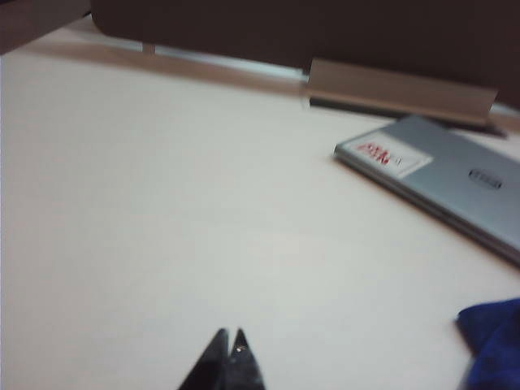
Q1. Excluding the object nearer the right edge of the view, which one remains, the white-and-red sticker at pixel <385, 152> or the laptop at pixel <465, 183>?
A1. the white-and-red sticker

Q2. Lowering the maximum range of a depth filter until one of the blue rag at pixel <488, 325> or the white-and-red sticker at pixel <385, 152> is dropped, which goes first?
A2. the white-and-red sticker

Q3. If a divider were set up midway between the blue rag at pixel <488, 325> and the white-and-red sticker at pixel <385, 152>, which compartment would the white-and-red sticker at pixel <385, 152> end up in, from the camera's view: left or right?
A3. left

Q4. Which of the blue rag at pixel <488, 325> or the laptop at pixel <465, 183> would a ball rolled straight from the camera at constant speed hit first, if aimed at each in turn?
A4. the blue rag

